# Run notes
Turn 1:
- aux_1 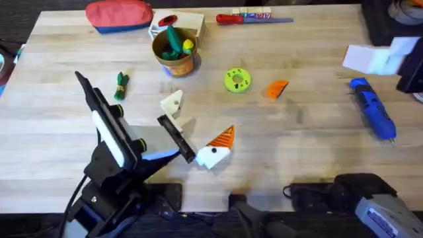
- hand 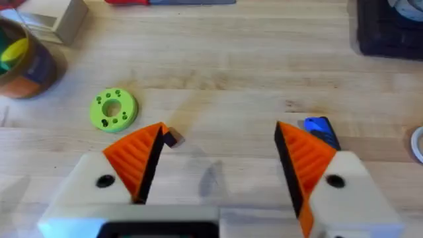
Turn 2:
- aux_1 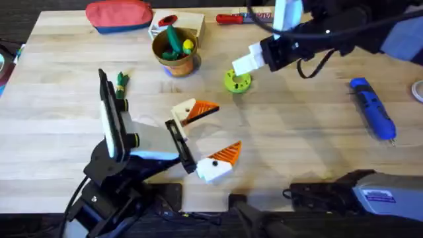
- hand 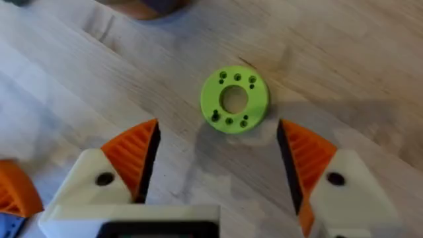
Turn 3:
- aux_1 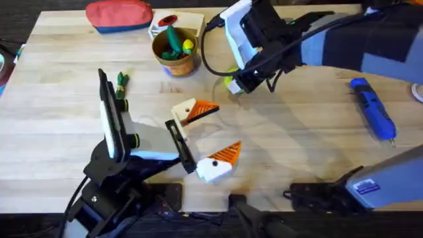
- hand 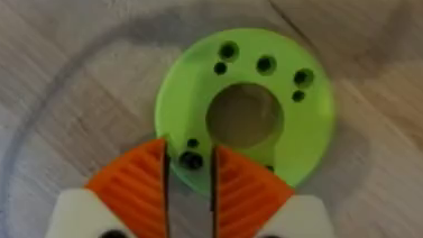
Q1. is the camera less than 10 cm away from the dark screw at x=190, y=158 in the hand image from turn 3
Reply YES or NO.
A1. NO

